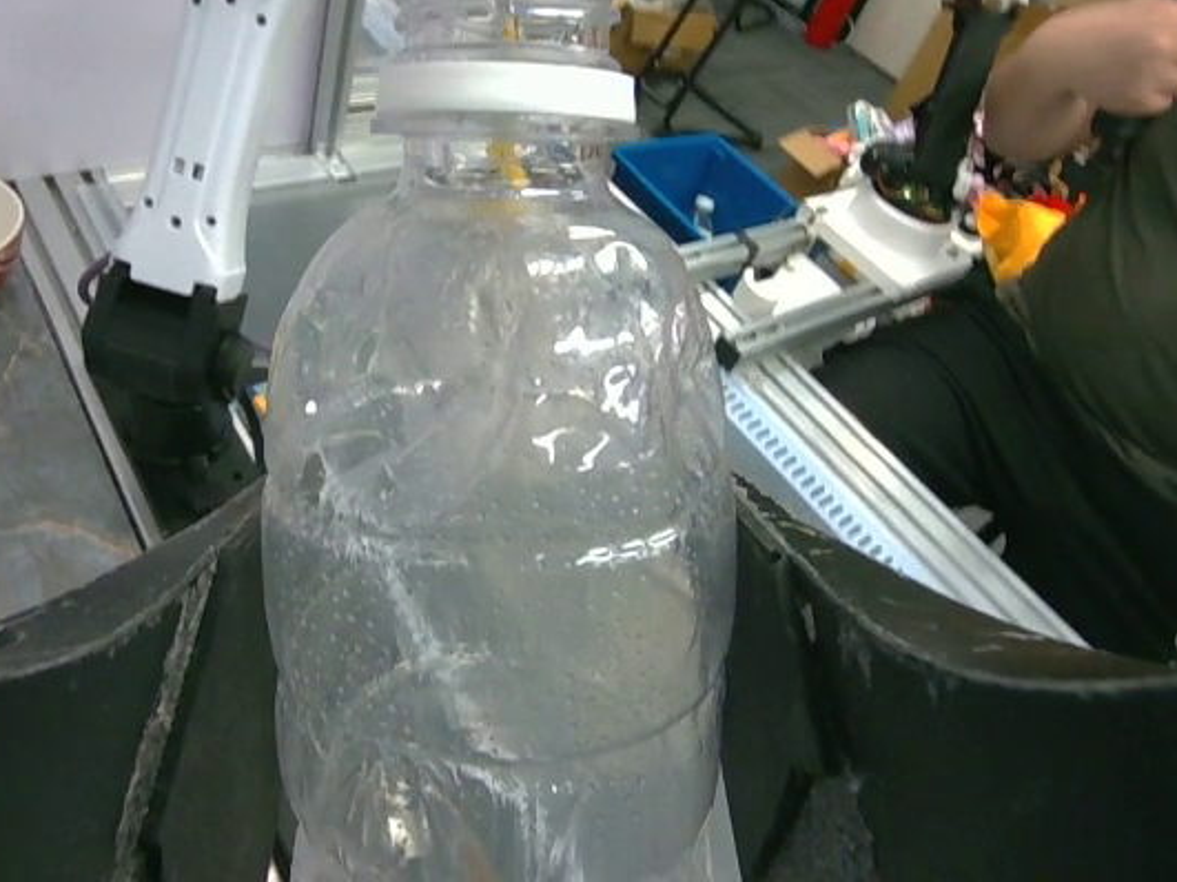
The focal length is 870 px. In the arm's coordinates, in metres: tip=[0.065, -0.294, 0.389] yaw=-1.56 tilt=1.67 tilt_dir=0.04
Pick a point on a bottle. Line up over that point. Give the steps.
Bottle: at (495, 484)
Spot straight below the gripper: (506, 461)
Gap right in the image: about -0.010 m
Gap up in the image: about -0.039 m
Image right, in the arm's axes = (cos(yaw), sin(yaw)) = (cos(-1.56), sin(-1.56)) = (0.011, -1.000)
Image up, in the arm's axes = (-sin(yaw), cos(yaw)) = (1.000, 0.011)
Move = gap right * image right + gap up * image up = -0.010 * (0.011, -1.000) + (-0.039) * (1.000, 0.011) = (-0.039, 0.010) m
Goal = tip + move = (0.065, -0.294) + (-0.039, 0.010) = (0.026, -0.284) m
Distance to move = sqrt((-0.039)^2 + 0.010^2) = 0.040 m
Lined up already (within 0.02 m)? 0.040 >= 0.02, so no
